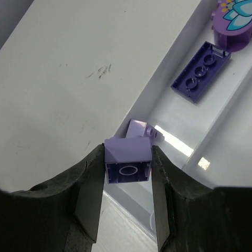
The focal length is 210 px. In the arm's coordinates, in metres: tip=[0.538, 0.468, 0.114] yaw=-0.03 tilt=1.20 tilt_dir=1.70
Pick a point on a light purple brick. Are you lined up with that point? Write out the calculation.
Light purple brick: pixel (128, 156)
Spot straight below the gripper: (128, 150)
Error right in the image ≈ 0.003 m
Error up in the image ≈ -0.006 m
Image right, in the arm's axes = (cos(yaw), sin(yaw)) = (cos(-0.03), sin(-0.03)) = (1.000, -0.030)
Image up, in the arm's axes = (-sin(yaw), cos(yaw)) = (0.030, 1.000)
Move = error right · image right + error up · image up = 0.003 · (1.000, -0.030) + (-0.006) · (0.030, 1.000) = (0.003, -0.006) m
New position = tip + move = (0.538, 0.468) + (0.003, -0.006) = (0.541, 0.462) m
Length of the move = √(0.003² + (-0.006)²) = 0.007 m
Lined up (within 0.02 m)? 0.007 < 0.02, so yes
